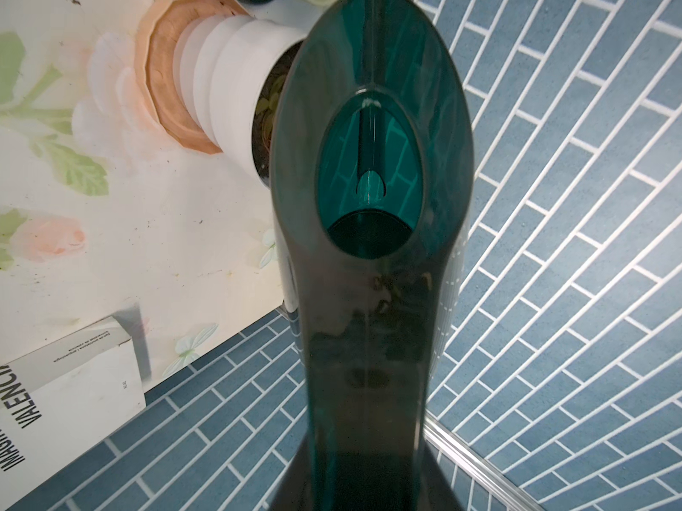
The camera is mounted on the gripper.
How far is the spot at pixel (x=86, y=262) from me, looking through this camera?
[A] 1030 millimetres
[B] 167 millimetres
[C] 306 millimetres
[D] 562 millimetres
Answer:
C
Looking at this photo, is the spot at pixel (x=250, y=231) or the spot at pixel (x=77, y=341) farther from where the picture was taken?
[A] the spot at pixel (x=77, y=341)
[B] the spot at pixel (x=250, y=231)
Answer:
B
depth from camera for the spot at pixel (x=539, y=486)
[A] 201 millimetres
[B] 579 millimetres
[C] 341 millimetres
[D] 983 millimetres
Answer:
B
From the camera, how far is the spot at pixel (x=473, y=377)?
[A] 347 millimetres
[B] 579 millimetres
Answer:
B
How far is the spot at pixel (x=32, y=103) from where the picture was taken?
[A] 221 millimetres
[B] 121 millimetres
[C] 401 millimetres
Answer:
A
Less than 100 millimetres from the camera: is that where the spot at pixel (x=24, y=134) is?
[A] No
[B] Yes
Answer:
A
